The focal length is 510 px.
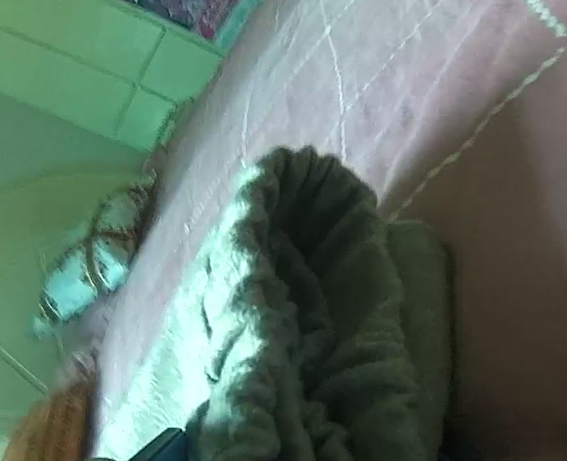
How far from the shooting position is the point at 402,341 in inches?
4.98

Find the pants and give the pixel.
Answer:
(317, 334)

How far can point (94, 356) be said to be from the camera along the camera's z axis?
1.002m

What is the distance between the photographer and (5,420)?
3.772 ft

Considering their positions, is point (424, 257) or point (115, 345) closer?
point (424, 257)

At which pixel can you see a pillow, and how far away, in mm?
(88, 265), 1111 mm

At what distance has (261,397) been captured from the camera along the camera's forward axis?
0.106 meters

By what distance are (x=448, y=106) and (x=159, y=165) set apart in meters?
1.310

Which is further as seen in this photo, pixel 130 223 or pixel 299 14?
pixel 130 223

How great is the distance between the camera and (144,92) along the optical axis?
1.993 m

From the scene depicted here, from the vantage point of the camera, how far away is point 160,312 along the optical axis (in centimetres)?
62.6

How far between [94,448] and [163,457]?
760 millimetres

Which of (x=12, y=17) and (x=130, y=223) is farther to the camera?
(x=12, y=17)

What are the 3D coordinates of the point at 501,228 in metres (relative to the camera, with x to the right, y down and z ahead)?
(0.067, -0.002, 0.149)

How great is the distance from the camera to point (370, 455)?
0.343 feet

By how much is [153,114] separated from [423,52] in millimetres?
1932

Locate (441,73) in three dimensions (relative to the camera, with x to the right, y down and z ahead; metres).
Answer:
(0.076, -0.079, 0.239)

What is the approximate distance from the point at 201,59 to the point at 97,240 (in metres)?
1.032

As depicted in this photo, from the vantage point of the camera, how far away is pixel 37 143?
6.121 feet
